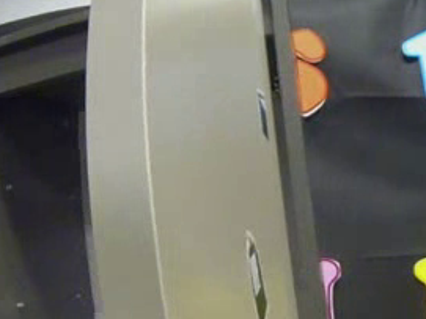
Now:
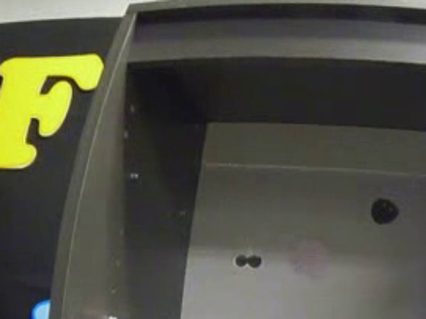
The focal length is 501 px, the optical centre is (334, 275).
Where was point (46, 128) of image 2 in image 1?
out of view
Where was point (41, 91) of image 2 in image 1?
out of view
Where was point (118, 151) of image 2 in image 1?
out of view
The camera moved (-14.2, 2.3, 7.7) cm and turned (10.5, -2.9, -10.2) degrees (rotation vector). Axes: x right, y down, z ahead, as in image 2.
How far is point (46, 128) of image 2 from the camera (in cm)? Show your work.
Same point in image 1: out of view, so can't triangulate
Estimated depth ≈ 73.8 cm
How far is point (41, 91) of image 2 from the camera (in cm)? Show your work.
Same point in image 1: out of view, so can't triangulate
Estimated depth ≈ 74.4 cm
